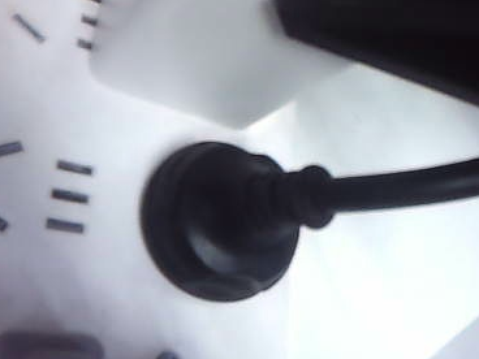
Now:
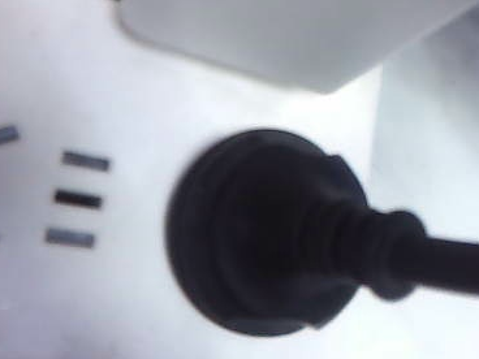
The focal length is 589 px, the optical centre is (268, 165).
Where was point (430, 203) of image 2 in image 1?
hidden
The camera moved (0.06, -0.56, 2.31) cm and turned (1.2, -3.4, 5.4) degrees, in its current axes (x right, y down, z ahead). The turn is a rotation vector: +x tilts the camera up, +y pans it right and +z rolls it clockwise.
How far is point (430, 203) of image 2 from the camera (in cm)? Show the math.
Match in image 1: hidden, so can't triangulate
Depth ≈ 18.8 cm
